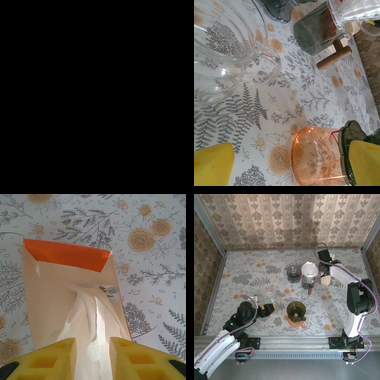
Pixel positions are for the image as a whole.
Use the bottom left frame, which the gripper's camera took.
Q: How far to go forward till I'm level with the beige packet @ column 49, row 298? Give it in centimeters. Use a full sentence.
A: The forward distance from the fingertips along the approach axis to the beige packet @ column 49, row 298 is 10.6 cm.
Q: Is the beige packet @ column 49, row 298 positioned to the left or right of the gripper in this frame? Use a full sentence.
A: For alignment with the beige packet @ column 49, row 298, the direction of travel is left.
